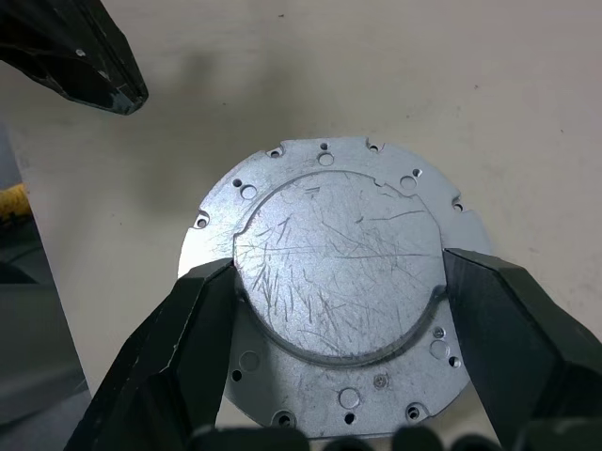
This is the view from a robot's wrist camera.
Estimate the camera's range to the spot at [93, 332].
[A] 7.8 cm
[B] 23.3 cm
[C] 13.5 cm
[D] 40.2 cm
[C] 13.5 cm
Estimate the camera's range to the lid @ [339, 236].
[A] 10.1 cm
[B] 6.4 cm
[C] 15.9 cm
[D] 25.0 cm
[A] 10.1 cm
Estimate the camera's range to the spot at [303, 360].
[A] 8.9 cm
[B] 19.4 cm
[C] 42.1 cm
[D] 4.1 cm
[A] 8.9 cm
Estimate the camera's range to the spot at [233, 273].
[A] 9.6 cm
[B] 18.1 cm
[A] 9.6 cm
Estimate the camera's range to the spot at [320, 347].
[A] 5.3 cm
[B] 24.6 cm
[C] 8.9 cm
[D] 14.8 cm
[C] 8.9 cm
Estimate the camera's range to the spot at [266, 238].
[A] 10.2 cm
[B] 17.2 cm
[A] 10.2 cm
